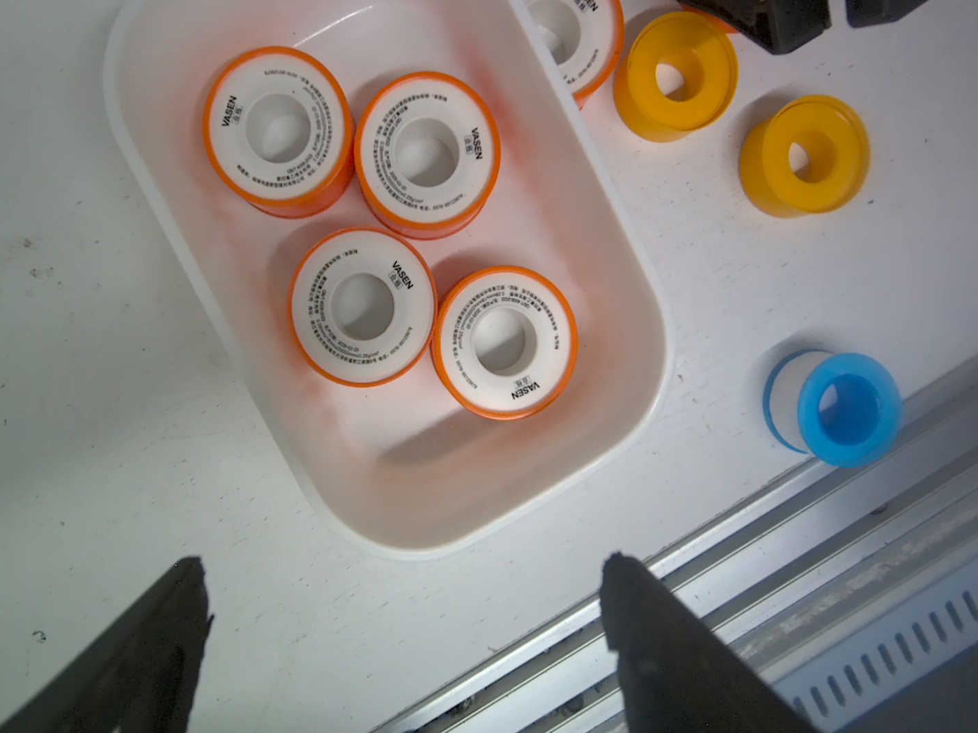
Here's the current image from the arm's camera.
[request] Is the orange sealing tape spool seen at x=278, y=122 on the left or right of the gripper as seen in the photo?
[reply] left
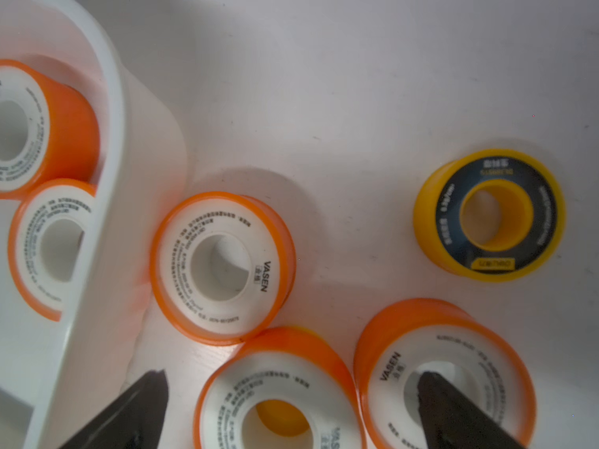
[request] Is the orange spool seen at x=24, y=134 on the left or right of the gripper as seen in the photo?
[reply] left
